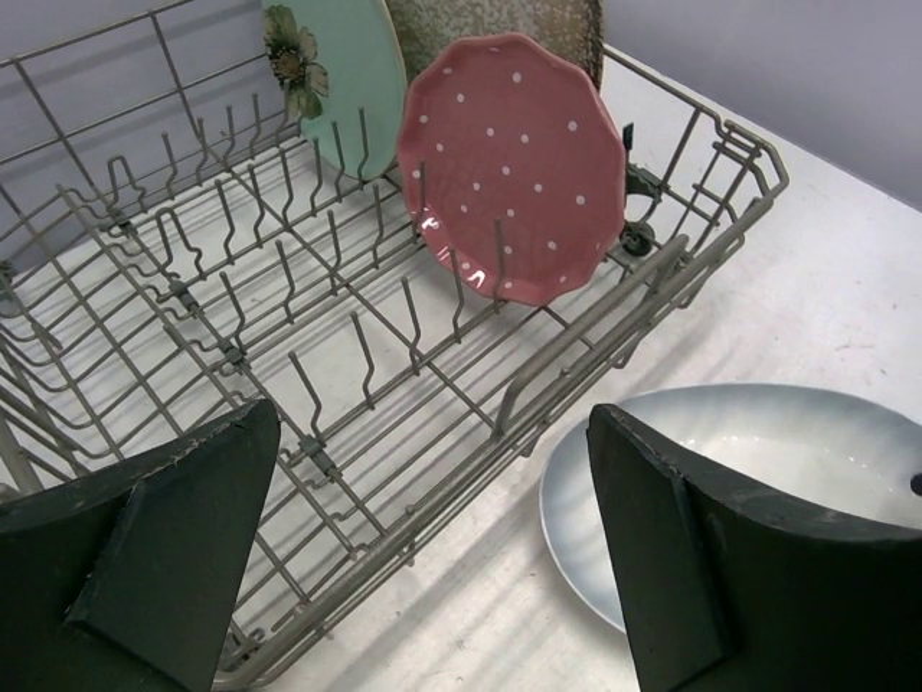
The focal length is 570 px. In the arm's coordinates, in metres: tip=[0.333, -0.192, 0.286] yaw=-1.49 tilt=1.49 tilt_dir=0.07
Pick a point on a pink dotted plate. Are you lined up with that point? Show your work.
Pink dotted plate: pixel (510, 150)
Spot straight below the gripper: (425, 611)
Error right in the image ≈ 0.054 m
Error up in the image ≈ 0.282 m
Image right, in the arm's axes = (cos(yaw), sin(yaw)) = (cos(-1.49), sin(-1.49)) = (0.081, -0.997)
Image up, in the arm's axes = (-sin(yaw), cos(yaw)) = (0.997, 0.081)
Move = error right × image right + error up × image up = 0.054 × (0.081, -0.997) + 0.282 × (0.997, 0.081) = (0.286, -0.031) m
Goal = tip + move = (0.333, -0.192) + (0.286, -0.031) = (0.619, -0.223) m
Length of the move = √(0.286² + (-0.031)²) = 0.288 m
Lined up (within 0.02 m)? 0.288 ≥ 0.02, so no
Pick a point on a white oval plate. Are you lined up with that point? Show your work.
White oval plate: pixel (850, 454)
Spot straight below the gripper: (425, 611)
Error right in the image ≈ 0.333 m
Error up in the image ≈ 0.114 m
Image right, in the arm's axes = (cos(yaw), sin(yaw)) = (cos(-1.49), sin(-1.49)) = (0.081, -0.997)
Image up, in the arm's axes = (-sin(yaw), cos(yaw)) = (0.997, 0.081)
Move = error right × image right + error up × image up = 0.333 × (0.081, -0.997) + 0.114 × (0.997, 0.081) = (0.141, -0.323) m
Goal = tip + move = (0.333, -0.192) + (0.141, -0.323) = (0.474, -0.515) m
Length of the move = √(0.141² + (-0.323)²) = 0.352 m
Lined up (within 0.02 m)? 0.352 ≥ 0.02, so no
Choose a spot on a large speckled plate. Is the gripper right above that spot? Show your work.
Large speckled plate: pixel (565, 28)
Spot straight below the gripper: (425, 611)
Error right in the image ≈ 0.083 m
Error up in the image ≈ 0.314 m
Image right, in the arm's axes = (cos(yaw), sin(yaw)) = (cos(-1.49), sin(-1.49)) = (0.081, -0.997)
Image up, in the arm's axes = (-sin(yaw), cos(yaw)) = (0.997, 0.081)
Move = error right × image right + error up × image up = 0.083 × (0.081, -0.997) + 0.314 × (0.997, 0.081) = (0.320, -0.057) m
Goal = tip + move = (0.333, -0.192) + (0.320, -0.057) = (0.653, -0.249) m
Length of the move = √(0.320² + (-0.057)²) = 0.325 m
Lined up (within 0.02 m)? 0.325 ≥ 0.02, so no
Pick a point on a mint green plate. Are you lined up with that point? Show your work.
Mint green plate: pixel (334, 56)
Spot straight below the gripper: (425, 611)
Error right in the image ≈ -0.091 m
Error up in the image ≈ 0.416 m
Image right, in the arm's axes = (cos(yaw), sin(yaw)) = (cos(-1.49), sin(-1.49)) = (0.081, -0.997)
Image up, in the arm's axes = (-sin(yaw), cos(yaw)) = (0.997, 0.081)
Move = error right × image right + error up × image up = -0.091 × (0.081, -0.997) + 0.416 × (0.997, 0.081) = (0.407, 0.124) m
Goal = tip + move = (0.333, -0.192) + (0.407, 0.124) = (0.740, -0.068) m
Length of the move = √(0.407² + 0.124²) = 0.425 m
Lined up (within 0.02 m)? 0.425 ≥ 0.02, so no
